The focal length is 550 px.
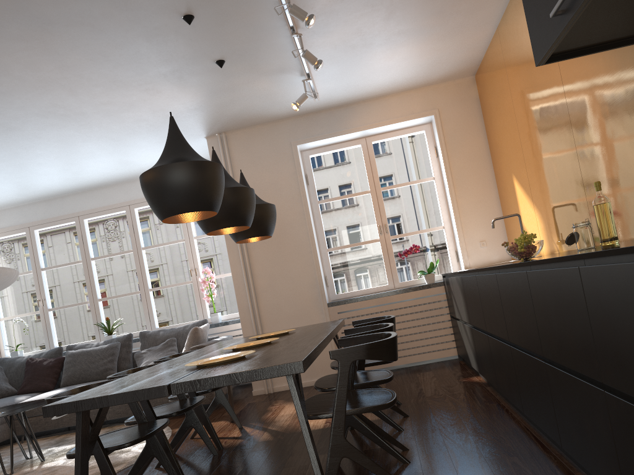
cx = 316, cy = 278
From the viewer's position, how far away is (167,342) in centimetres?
603

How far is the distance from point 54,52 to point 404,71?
295cm

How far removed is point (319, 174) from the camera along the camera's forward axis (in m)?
57.7

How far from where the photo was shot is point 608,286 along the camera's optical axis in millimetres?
1556

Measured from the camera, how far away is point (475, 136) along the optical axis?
5.52 m

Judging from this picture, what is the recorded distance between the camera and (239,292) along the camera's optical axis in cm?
578

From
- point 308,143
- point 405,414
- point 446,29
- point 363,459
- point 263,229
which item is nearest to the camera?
point 363,459

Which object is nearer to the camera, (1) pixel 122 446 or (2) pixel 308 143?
(1) pixel 122 446

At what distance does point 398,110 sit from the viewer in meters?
5.60

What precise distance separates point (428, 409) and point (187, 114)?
11.1 ft

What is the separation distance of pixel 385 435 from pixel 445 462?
39 cm

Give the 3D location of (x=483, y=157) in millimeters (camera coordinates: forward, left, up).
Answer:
(5505, -1678, 1220)

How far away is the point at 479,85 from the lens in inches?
213

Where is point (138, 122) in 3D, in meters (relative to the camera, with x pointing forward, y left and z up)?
(5.06, 1.64, 1.44)

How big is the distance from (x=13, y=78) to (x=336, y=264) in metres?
53.4

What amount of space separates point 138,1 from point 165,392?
2.35m

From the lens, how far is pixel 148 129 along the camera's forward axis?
17.3 feet

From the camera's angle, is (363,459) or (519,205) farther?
(519,205)

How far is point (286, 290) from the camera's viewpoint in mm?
5720

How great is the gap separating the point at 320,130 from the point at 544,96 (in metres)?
2.50

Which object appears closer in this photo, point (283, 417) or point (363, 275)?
point (283, 417)

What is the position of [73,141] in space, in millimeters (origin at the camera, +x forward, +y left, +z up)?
(5231, 2322, 1307)

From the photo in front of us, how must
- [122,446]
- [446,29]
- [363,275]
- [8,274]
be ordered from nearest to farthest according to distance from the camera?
1. [122,446]
2. [446,29]
3. [8,274]
4. [363,275]
